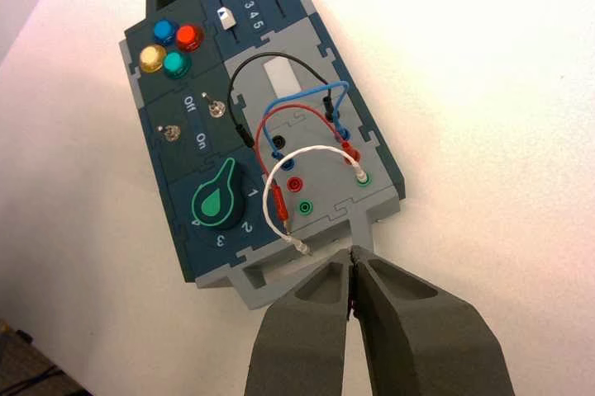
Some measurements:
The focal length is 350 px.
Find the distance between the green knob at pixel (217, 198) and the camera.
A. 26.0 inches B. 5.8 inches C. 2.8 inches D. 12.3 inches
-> D
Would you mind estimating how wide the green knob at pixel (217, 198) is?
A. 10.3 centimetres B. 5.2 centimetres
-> B
